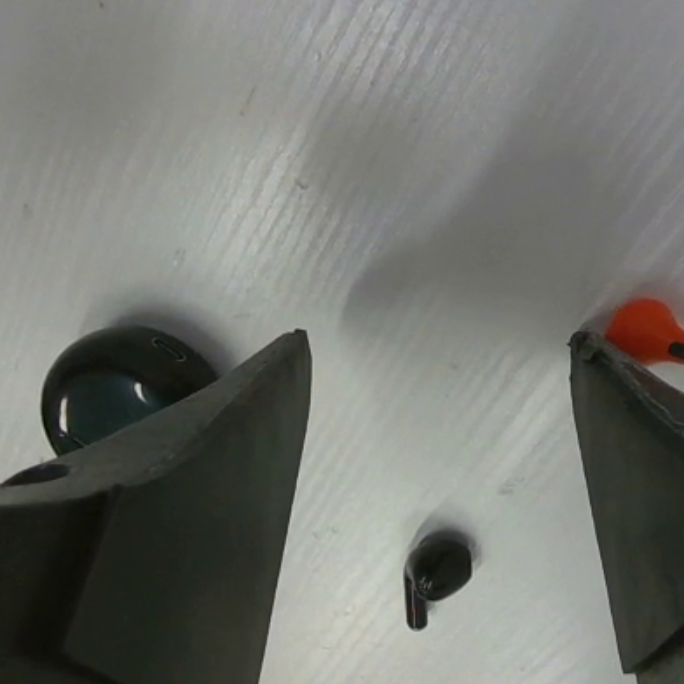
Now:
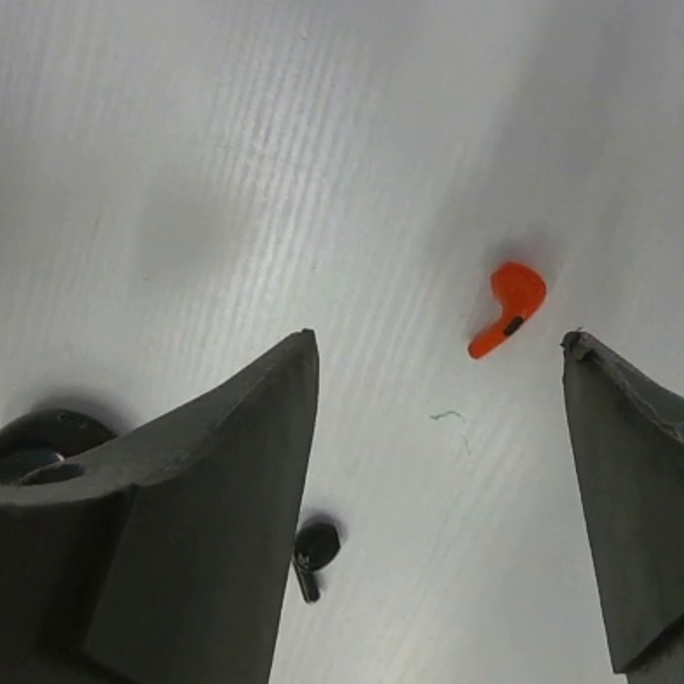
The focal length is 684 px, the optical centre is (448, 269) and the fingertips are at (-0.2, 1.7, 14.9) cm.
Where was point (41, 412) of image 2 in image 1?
[130, 329]
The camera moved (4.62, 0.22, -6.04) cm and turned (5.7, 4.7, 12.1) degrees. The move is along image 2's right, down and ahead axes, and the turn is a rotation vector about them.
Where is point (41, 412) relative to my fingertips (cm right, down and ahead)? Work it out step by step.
In image 1: (130, 329)
Lens distortion: small
Corrected for the turn = (130, 329) rotated by (-5.7, -4.7, -12.1) degrees = (81, 478)
Shift in y = 478 - 412 = 66 px
Pixels from centre = 478 - 269 = 209 px
Depth = (focal length × move down - pixels from centre × move ahead) / shift = (684 × 0.22 - 209 × (-6.04)) / 66 = (150.48 - (-1262.36)) / 66 = 1412.84 / 66 = 21.4 cm
Right of the camera ≈ -12.9 cm
Down from the camera ≈ 4.5 cm
Offset = (right, down, depth) - fingertips = (-12.9, 4.5, 21.4) - (-0.2, 1.7, 14.9) = (-12.7, 2.8, 6.5) cm
If I closed now, would that point be between the fingertips? no
